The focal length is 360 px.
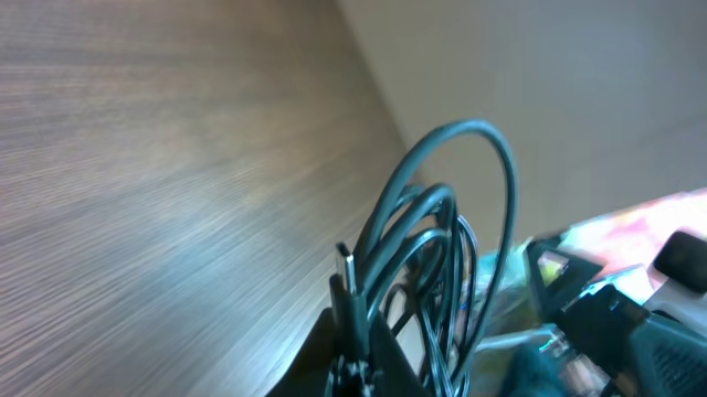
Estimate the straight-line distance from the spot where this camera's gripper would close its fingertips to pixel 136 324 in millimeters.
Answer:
194

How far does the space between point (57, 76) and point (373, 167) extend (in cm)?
45.6

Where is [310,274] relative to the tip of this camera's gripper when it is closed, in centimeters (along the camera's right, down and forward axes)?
(-4.5, 4.7, 29.0)

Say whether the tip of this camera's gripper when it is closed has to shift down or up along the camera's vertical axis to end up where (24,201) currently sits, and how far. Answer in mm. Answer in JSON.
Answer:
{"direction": "up", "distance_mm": 33}

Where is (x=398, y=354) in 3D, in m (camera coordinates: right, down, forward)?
(0.008, 0.030, 0.068)

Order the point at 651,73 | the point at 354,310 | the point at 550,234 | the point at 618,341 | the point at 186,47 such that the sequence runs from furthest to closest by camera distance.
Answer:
the point at 550,234 → the point at 651,73 → the point at 186,47 → the point at 618,341 → the point at 354,310

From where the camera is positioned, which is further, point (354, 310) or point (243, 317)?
point (243, 317)

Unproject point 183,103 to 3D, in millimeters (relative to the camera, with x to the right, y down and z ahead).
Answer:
(-153, -87, 319)

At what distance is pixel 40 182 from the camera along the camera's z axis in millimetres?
208

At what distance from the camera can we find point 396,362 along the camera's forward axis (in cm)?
6.4

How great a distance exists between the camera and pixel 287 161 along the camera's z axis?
421 millimetres

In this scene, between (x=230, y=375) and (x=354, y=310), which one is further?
(x=230, y=375)

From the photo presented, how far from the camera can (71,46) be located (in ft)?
0.823

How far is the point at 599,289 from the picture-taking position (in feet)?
0.991

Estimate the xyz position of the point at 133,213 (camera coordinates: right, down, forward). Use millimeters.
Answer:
(-153, 10, 247)

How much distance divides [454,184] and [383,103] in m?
0.253

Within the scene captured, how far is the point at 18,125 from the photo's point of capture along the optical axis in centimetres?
20.8

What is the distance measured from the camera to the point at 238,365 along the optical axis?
0.900 ft

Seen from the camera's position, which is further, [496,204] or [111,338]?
[496,204]

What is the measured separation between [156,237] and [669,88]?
0.862 meters

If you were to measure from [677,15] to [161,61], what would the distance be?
0.818 m

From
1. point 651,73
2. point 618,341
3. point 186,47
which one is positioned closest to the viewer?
point 618,341

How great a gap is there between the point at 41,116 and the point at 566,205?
2.844ft

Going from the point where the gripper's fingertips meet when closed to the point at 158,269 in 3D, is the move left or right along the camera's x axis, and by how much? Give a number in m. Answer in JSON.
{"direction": "left", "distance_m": 0.135}

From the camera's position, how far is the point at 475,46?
74.1cm

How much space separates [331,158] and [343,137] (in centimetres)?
6.8

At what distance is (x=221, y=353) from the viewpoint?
0.874 ft
